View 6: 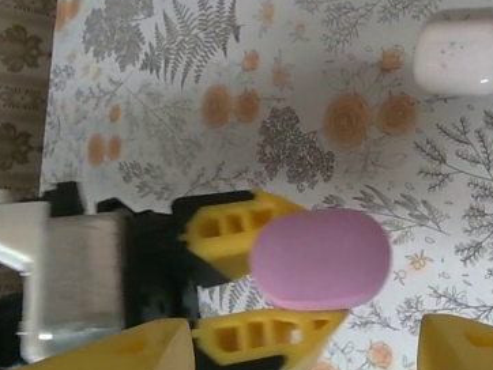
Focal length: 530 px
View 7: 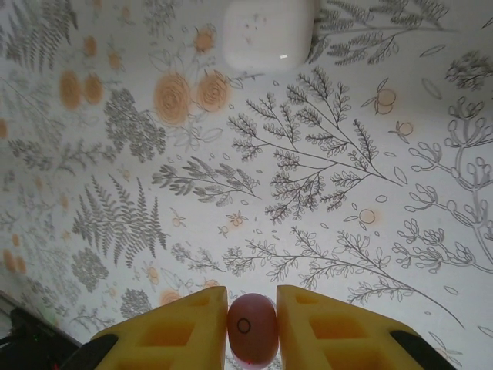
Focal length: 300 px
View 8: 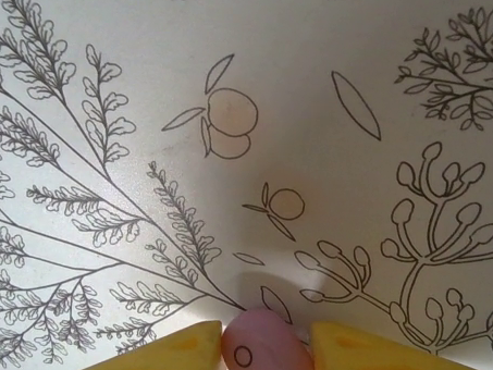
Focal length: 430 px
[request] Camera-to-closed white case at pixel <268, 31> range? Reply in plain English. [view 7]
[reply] It's roughly 173 mm from the lens.
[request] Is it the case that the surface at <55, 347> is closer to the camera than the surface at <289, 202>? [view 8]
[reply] no
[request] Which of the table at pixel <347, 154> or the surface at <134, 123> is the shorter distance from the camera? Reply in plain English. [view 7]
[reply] That would be the table at pixel <347, 154>.
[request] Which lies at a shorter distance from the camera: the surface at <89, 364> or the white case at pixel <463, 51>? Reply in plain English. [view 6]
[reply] The surface at <89, 364>, by the look of it.
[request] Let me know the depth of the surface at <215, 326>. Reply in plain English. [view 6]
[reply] It's about 221 mm away.
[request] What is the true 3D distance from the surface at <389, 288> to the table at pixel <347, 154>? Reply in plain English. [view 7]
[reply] It's about 86 mm.
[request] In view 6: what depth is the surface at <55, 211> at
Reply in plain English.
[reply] The depth is 191 mm.
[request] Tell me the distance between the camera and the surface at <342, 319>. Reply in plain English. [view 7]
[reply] Roughly 71 mm from the viewpoint.
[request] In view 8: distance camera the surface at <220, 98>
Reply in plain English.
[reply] It's about 75 mm away.
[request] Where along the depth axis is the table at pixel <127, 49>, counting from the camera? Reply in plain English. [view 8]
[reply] 75 mm.
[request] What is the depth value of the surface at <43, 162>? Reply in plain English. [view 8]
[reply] 90 mm from the camera.
